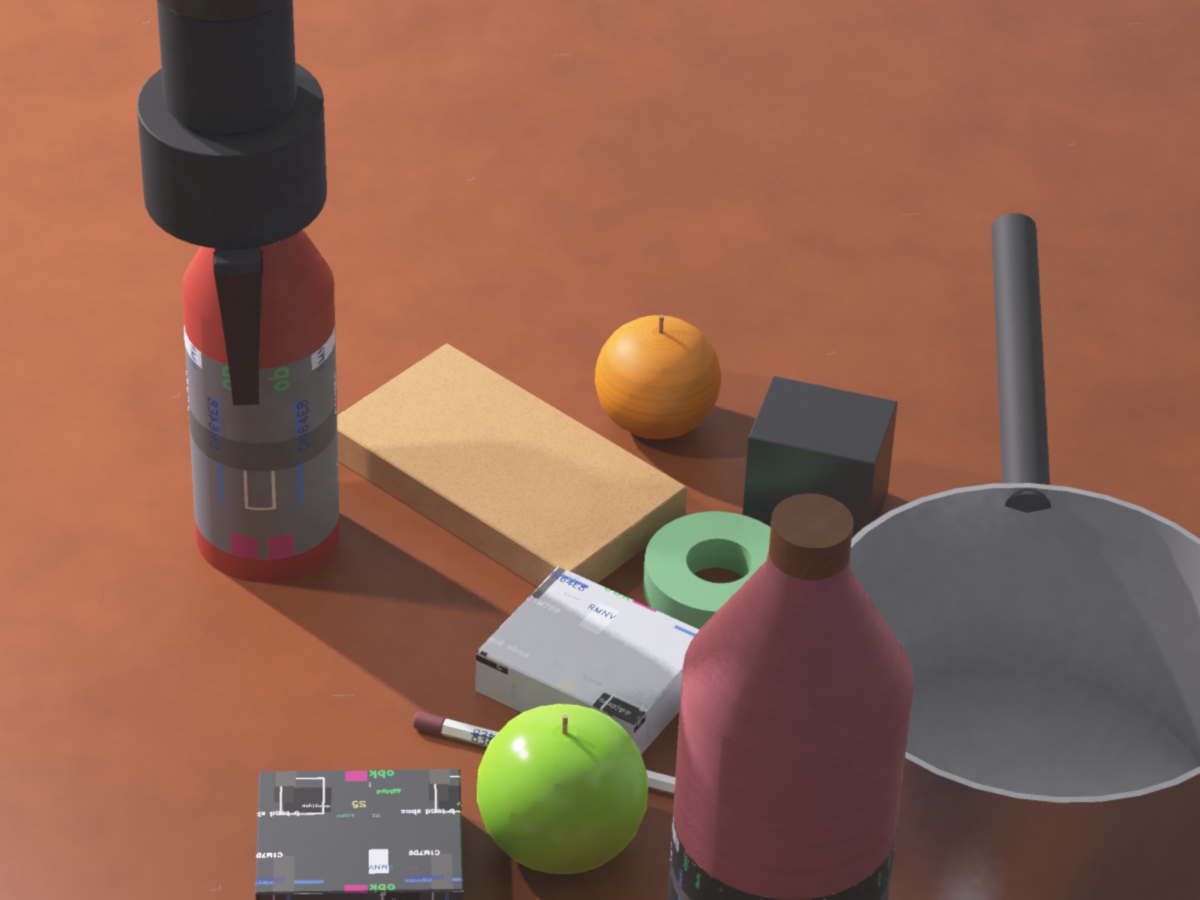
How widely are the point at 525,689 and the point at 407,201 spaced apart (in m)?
0.40

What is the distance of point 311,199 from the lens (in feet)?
4.85

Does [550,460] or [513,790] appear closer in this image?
[513,790]

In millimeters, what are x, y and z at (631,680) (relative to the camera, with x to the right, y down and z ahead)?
(14, 106, 1665)

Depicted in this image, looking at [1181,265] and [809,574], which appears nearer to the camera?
[809,574]

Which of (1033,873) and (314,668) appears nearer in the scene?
(1033,873)

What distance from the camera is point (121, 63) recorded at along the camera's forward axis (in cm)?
207.4

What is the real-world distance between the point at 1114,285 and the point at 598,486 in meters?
0.34

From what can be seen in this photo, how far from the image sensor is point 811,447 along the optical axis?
1.74 metres

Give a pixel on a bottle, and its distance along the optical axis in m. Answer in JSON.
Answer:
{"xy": [792, 728], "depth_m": 1.340}

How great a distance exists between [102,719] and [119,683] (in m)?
0.03

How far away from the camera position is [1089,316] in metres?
1.92

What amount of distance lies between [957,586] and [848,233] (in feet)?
1.15

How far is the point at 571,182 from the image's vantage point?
2.00 m

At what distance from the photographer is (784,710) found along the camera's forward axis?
1.34 m

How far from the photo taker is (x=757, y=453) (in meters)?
1.75

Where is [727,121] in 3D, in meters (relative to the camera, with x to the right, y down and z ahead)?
(0.072, -0.186, 2.049)

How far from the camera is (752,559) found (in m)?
1.74
